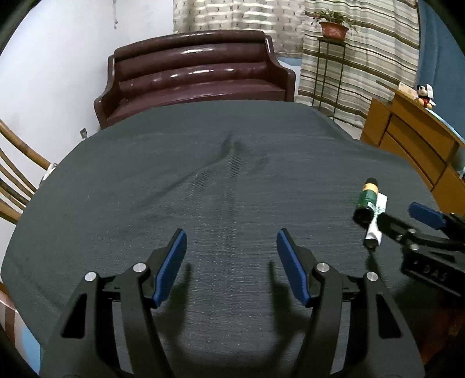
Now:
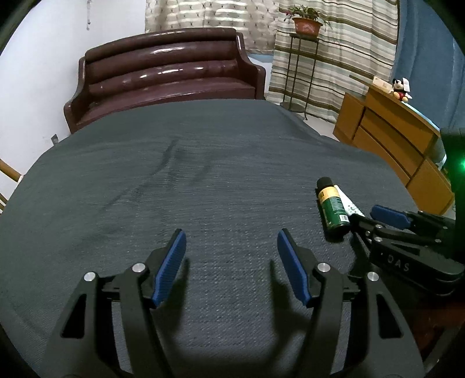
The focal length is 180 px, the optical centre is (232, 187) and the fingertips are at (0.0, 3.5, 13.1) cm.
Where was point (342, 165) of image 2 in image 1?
[371, 166]
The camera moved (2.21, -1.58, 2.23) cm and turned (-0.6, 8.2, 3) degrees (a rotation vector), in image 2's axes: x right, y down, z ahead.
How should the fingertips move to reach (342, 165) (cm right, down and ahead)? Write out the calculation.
Same point in image 1: (371, 166)
Lens distortion: too large to triangulate
Depth by eye ≈ 23.4 cm
Right of the camera ≈ 16.7 cm
Down from the camera ≈ -3.3 cm
From the fingertips = (right, down, depth) - fingertips = (16.7, -3.3, 23.4) - (0.0, 3.5, 13.1) = (16.7, -6.8, 10.3) cm
Between the fingers? no
